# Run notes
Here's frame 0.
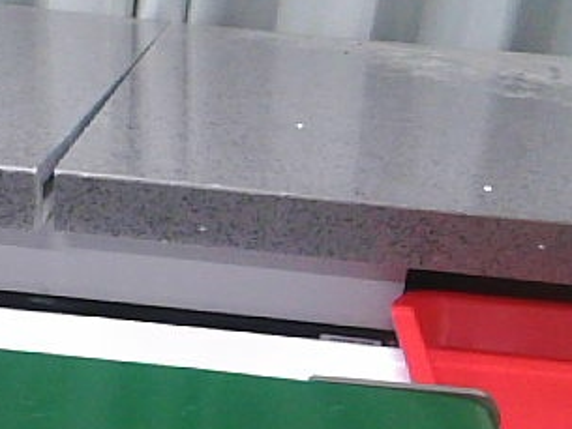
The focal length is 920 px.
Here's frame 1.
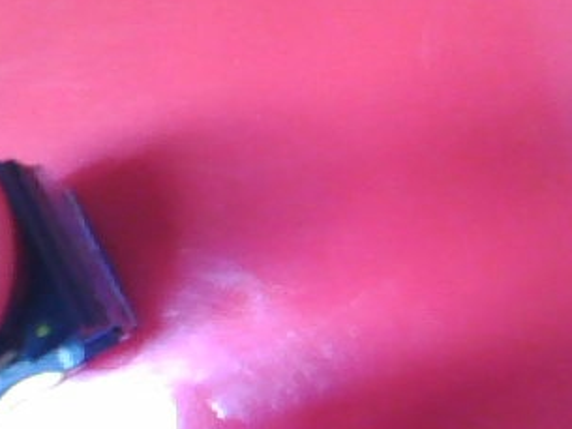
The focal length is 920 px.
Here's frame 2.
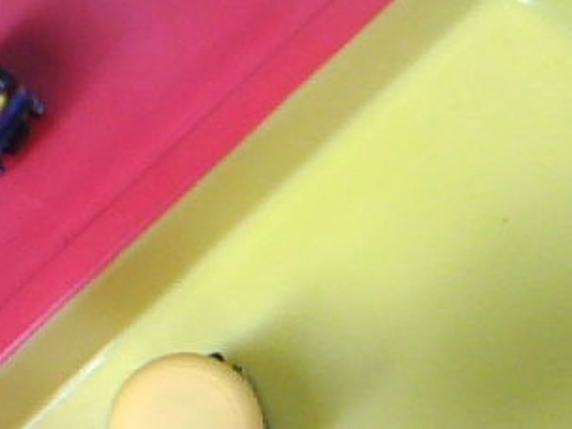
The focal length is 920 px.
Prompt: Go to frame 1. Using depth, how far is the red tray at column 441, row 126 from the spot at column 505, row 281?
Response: about 3.2 centimetres

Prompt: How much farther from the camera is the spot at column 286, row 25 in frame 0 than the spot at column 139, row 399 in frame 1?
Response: 109.1 centimetres

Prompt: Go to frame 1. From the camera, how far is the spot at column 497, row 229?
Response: about 17.9 centimetres

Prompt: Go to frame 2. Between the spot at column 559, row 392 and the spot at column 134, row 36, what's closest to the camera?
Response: the spot at column 559, row 392

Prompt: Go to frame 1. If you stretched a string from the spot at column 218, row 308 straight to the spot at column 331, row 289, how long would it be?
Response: about 2.2 centimetres

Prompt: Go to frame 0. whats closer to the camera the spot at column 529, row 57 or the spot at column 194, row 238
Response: the spot at column 194, row 238

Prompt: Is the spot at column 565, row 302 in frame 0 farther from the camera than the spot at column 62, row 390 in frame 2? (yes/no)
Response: yes

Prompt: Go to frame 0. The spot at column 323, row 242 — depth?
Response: about 54.4 centimetres

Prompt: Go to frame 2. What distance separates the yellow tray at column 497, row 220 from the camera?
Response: about 30.0 centimetres

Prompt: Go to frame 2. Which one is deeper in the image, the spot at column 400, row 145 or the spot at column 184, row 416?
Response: the spot at column 400, row 145

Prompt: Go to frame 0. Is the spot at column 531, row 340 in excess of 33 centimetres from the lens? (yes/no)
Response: yes

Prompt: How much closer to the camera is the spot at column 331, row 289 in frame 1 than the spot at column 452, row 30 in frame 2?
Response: 13.9 centimetres

